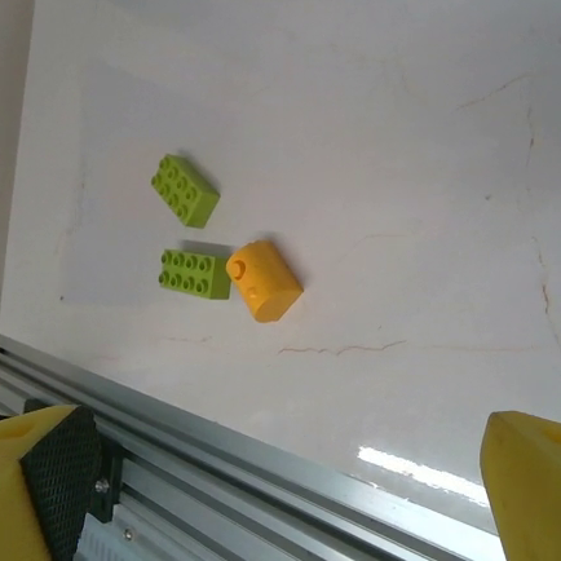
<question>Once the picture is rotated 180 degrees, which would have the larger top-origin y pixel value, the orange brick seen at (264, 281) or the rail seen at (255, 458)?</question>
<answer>The orange brick</answer>
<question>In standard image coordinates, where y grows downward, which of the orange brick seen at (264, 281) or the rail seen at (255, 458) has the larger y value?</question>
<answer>The rail</answer>
